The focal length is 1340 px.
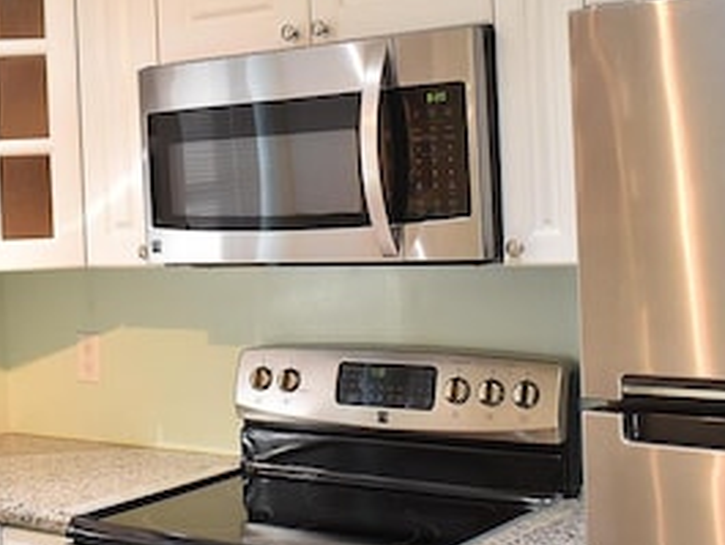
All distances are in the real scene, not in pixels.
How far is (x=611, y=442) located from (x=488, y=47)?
80 centimetres

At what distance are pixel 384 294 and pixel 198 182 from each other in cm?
46

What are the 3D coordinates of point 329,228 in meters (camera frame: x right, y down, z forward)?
(-0.06, -0.08, 2.43)

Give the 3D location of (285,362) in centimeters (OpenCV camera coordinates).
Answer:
(-16, 19, 282)

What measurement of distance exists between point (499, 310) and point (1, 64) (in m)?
1.16

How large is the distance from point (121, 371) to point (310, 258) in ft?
3.00

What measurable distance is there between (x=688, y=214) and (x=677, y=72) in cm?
18

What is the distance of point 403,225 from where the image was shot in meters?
2.36

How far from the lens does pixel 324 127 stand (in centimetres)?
242

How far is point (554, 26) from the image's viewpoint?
7.49 ft

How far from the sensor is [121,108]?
2.75m

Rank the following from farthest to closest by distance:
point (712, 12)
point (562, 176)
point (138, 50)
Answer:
point (138, 50)
point (562, 176)
point (712, 12)

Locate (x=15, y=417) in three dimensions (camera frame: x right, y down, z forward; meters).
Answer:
(-0.89, 0.38, 3.39)

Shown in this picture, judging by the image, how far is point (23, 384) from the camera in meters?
3.37

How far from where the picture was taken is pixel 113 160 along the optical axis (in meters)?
2.76

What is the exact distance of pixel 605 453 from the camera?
1810 mm

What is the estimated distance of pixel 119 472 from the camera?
2.85 m

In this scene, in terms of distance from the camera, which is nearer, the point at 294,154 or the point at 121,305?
the point at 294,154

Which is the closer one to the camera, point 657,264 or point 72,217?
point 657,264

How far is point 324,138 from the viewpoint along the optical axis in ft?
7.96

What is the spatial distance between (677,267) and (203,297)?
1497mm

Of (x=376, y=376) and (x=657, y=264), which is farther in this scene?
(x=376, y=376)

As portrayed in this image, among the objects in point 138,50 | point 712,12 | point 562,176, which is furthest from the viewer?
point 138,50
